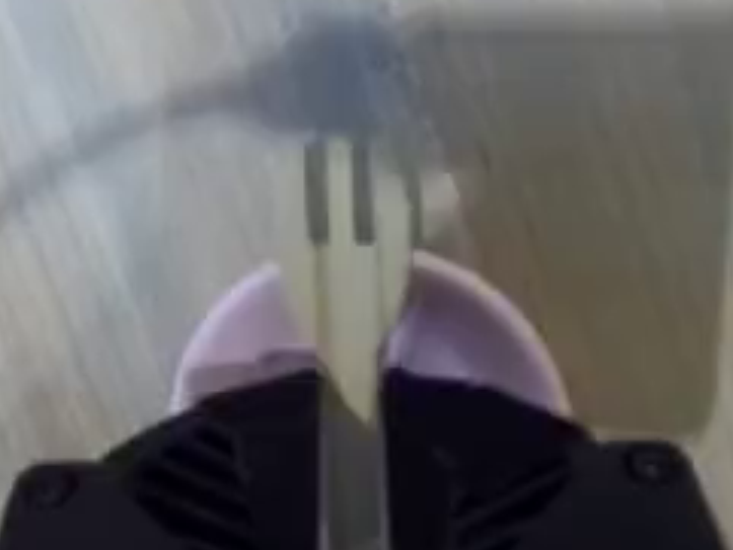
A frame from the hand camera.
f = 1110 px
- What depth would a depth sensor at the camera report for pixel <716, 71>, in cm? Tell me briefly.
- 20.5 cm or so.
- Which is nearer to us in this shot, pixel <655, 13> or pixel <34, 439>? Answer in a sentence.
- It's pixel <655, 13>.
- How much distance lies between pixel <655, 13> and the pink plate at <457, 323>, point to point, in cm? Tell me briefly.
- Roughly 6.8 cm in a straight line.
